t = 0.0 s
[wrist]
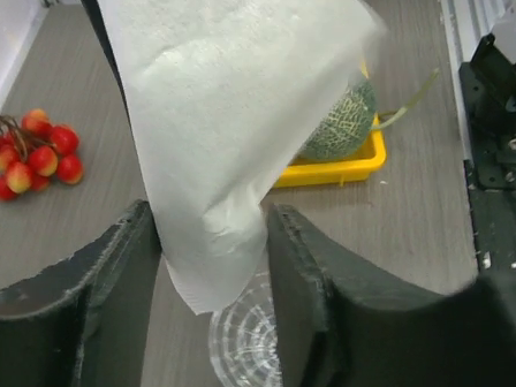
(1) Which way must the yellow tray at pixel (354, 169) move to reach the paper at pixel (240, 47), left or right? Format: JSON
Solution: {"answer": "left"}
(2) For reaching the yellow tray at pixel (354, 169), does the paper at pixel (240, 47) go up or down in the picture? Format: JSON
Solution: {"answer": "down"}
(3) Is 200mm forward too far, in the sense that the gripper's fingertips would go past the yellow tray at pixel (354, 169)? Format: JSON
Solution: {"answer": false}
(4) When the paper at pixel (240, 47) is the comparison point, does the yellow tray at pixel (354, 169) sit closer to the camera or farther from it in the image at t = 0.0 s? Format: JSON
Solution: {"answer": "farther"}
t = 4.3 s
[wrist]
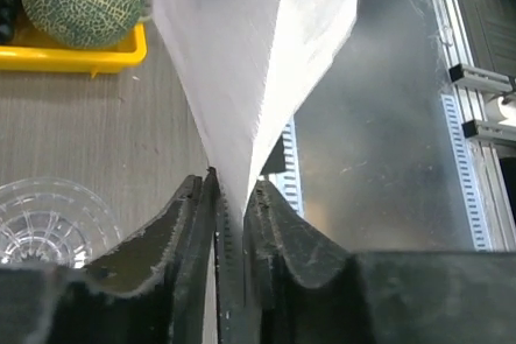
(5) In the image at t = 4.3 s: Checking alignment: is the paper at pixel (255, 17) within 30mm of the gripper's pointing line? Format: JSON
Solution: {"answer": false}
